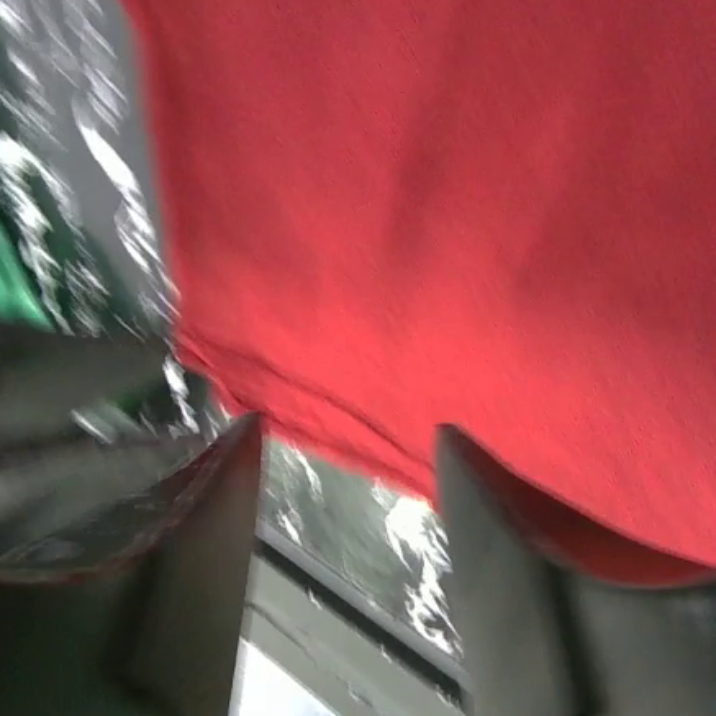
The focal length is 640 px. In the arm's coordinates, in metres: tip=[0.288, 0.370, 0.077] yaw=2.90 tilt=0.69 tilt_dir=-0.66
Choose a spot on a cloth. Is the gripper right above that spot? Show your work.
Cloth: pixel (528, 197)
Spot straight below the gripper: (471, 319)
Error right in the picture ≈ 0.012 m
Error up in the picture ≈ 0.041 m
Picture right, in the arm's axes = (cos(yaw), sin(yaw)) = (cos(2.90), sin(2.90)) = (-0.971, 0.239)
Picture up, in the arm's axes = (-sin(yaw), cos(yaw)) = (-0.239, -0.971)
Move = error right * picture right + error up * picture up = 0.012 * (-0.971, 0.239) + 0.041 * (-0.239, -0.971) = (-0.021, -0.037) m
Target = tip + move = (0.288, 0.370) + (-0.021, -0.037) = (0.267, 0.333) m
Length of the move = sqrt((-0.021)^2 + (-0.037)^2) = 0.043 m
Lined up (within 0.02 m)? 0.043 >= 0.02, so no
